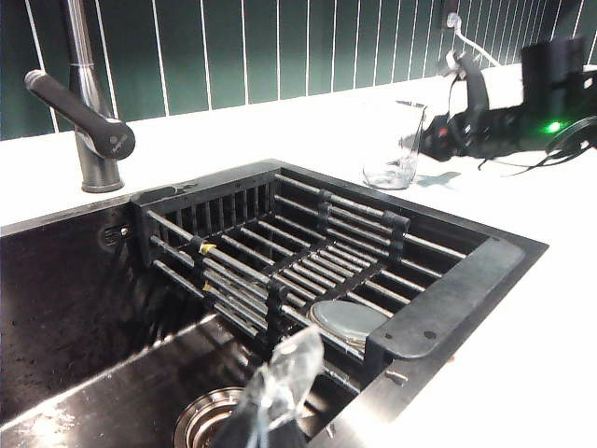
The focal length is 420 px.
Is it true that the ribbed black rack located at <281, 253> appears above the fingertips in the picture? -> Yes
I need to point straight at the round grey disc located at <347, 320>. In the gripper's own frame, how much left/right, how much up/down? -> Right by 43 millimeters, then down by 175 millimeters
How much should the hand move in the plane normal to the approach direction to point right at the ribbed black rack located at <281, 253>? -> Left by 26 millimeters, then down by 207 millimeters
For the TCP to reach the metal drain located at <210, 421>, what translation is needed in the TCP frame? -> Left by 97 millimeters, then down by 331 millimeters, then forward by 235 millimeters
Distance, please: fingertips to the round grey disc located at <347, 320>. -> Around 286 millimeters
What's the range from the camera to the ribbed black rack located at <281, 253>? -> Around 527 millimeters
